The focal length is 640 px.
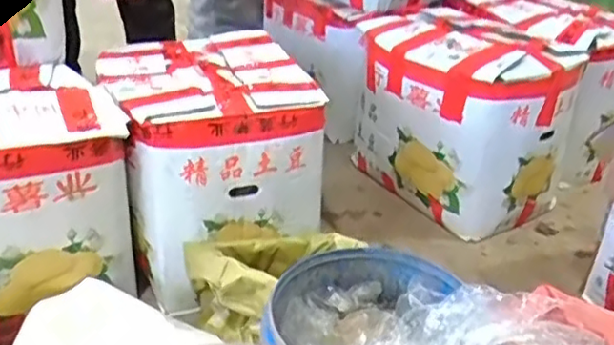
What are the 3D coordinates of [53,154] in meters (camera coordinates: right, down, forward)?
(-0.356, -0.025, 0.908)

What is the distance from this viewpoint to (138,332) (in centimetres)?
97.2

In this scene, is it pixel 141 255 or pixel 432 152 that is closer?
pixel 141 255

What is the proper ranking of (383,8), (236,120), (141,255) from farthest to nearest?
(383,8), (141,255), (236,120)

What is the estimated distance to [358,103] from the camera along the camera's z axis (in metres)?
1.57

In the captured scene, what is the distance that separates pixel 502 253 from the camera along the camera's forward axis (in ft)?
4.45

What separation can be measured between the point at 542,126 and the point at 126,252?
0.84 metres

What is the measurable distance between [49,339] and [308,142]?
500mm

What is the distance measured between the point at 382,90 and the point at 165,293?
650mm

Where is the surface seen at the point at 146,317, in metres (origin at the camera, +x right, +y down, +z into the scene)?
(-0.248, 0.224, 0.994)

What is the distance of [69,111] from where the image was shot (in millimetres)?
963

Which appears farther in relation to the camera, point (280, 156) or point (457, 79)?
point (457, 79)

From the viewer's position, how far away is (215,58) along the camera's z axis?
1.28m

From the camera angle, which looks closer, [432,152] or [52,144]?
[52,144]

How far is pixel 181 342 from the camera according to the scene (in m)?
0.93

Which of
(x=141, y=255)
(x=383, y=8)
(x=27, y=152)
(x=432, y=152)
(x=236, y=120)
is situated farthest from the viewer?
(x=383, y=8)

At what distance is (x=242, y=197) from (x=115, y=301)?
0.849ft

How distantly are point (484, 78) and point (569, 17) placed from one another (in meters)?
0.46

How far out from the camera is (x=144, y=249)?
3.624 feet

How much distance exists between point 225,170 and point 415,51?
0.52 metres

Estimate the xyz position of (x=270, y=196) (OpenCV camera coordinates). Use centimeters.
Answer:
(-6.1, 4.0, 107.0)

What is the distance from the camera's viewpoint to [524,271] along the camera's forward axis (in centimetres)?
136.5

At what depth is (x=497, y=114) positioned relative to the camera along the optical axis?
3.999 ft
